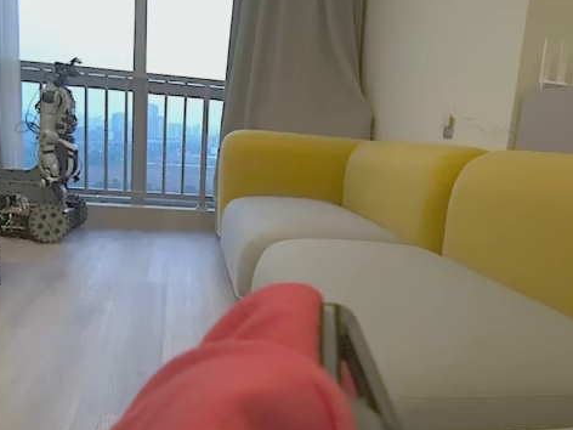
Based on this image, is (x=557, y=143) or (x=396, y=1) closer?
(x=557, y=143)

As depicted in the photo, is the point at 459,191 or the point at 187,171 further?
the point at 187,171

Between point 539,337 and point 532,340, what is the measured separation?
0.081 ft

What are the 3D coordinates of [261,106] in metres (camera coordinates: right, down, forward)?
(-0.150, -0.668, 3.814)

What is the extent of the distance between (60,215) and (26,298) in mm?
1146

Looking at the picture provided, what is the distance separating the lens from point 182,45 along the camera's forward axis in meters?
3.985

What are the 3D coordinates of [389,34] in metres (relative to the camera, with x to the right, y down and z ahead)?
(0.590, -1.024, 3.482)

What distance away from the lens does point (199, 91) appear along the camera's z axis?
4.043 m

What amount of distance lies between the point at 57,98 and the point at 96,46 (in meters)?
0.711

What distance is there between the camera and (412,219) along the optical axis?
2133mm

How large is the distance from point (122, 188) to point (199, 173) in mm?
517

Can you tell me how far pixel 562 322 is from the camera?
112.5 cm

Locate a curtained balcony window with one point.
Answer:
(129,34)

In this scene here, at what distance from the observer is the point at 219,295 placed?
8.013 feet

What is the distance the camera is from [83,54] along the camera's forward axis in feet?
12.857

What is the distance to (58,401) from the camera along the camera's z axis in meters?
1.471

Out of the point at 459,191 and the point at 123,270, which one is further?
the point at 123,270

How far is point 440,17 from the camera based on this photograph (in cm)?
282.5
